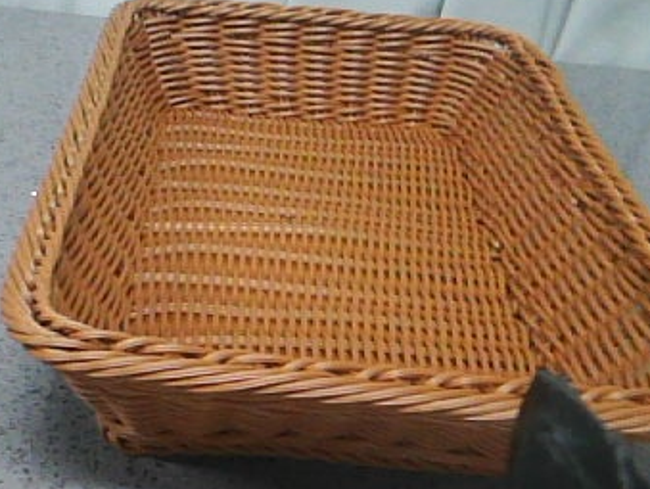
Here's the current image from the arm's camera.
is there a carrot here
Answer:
No
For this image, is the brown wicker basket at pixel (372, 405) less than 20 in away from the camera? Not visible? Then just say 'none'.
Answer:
Yes
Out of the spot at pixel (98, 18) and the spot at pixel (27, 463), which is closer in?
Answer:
spot at pixel (27, 463)
